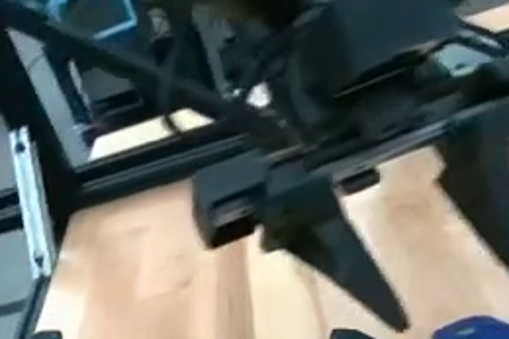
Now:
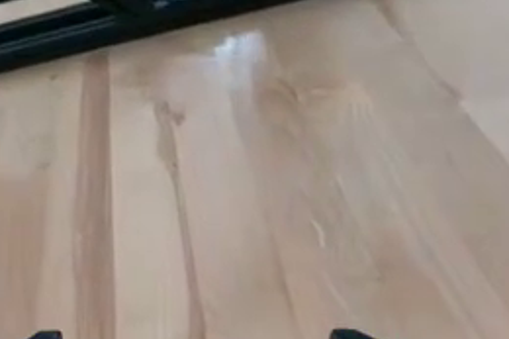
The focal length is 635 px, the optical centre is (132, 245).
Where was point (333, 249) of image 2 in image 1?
out of view
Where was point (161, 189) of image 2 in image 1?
[301, 307]
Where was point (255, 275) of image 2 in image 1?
out of view
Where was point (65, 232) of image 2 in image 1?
out of view
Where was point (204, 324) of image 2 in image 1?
out of view
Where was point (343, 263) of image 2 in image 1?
out of view
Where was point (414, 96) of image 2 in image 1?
out of view
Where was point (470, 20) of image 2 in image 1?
out of view
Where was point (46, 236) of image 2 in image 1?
out of view
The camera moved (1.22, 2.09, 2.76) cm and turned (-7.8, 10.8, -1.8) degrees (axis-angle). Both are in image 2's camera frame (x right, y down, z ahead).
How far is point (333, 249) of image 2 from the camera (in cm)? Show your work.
In image 1: out of view, so can't triangulate
Estimated depth ≈ 33.8 cm
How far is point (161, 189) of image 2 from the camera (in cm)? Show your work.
In image 1: (301, 307)
Lens distortion: small
Without the rotation = (301, 307) rotated by (7.8, -10.8, 1.8) degrees = (176, 223)
Parallax in y = 223 - 189 = 34 px
Pixels from centre = 223 - 245 = -22 px
Depth = (focal length × move down - pixels from centre × move ahead) / parallax = (635 × 2.09 - (-22) × 2.76) / 34 = (1327.15 - (-60.72)) / 34 = 1387.87 / 34 = 40.8 cm
